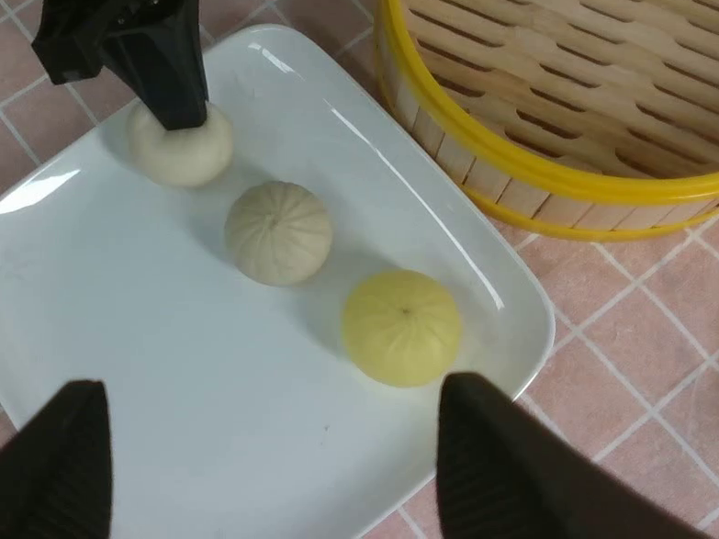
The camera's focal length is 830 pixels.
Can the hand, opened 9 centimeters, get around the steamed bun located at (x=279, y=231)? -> yes
